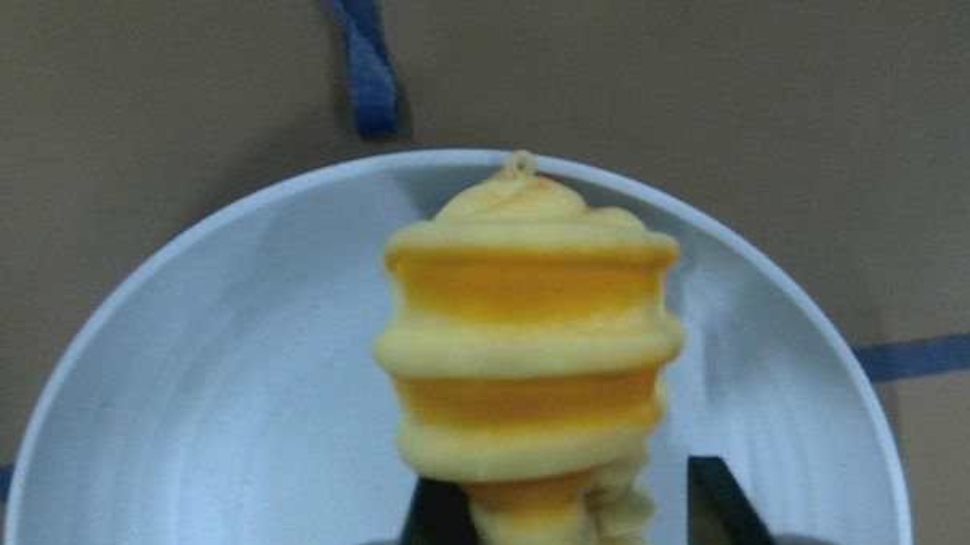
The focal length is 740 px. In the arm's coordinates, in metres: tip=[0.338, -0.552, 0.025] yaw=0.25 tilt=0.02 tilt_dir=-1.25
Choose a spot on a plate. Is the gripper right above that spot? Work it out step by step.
Plate: at (209, 446)
Where the gripper would land: (573, 504)
Offset right in the image ~ -0.088 m
Offset up in the image ~ 0.005 m
Image right, in the arm's axes = (cos(yaw), sin(yaw)) = (cos(0.25), sin(0.25)) = (0.969, 0.247)
Image up, in the arm's axes = (-sin(yaw), cos(yaw)) = (-0.247, 0.969)
Move = offset right * image right + offset up * image up = -0.088 * (0.969, 0.247) + 0.005 * (-0.247, 0.969) = (-0.087, -0.017) m
Goal = tip + move = (0.338, -0.552) + (-0.087, -0.017) = (0.251, -0.569) m
Length of the move = sqrt((-0.087)**2 + (-0.017)**2) = 0.089 m
Lined up (within 0.02 m)? 0.089 >= 0.02, so no
